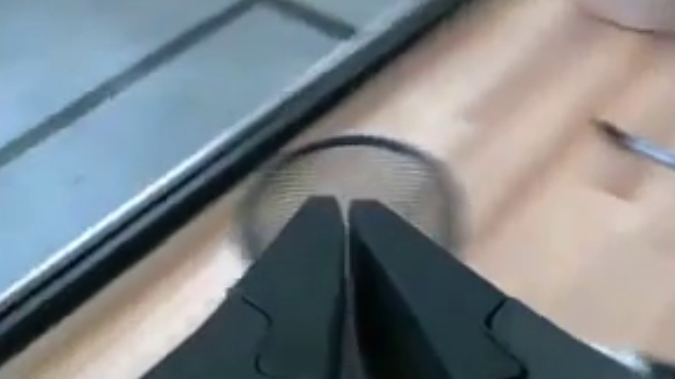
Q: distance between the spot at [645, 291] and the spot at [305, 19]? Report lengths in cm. 184.2
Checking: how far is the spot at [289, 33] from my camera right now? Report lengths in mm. 2093
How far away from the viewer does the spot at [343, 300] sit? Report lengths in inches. 3.3
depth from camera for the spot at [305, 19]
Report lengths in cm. 213.3
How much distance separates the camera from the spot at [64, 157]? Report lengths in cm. 182.7
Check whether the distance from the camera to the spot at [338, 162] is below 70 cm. yes
